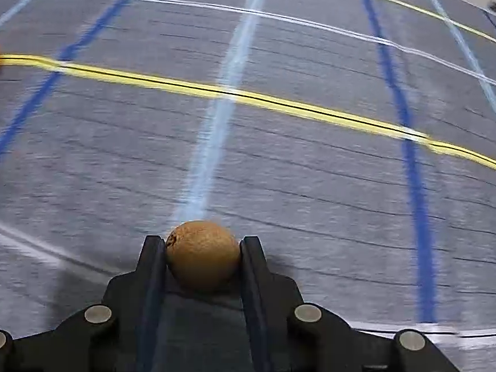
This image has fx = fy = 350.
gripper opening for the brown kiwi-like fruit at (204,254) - 1.0 inches
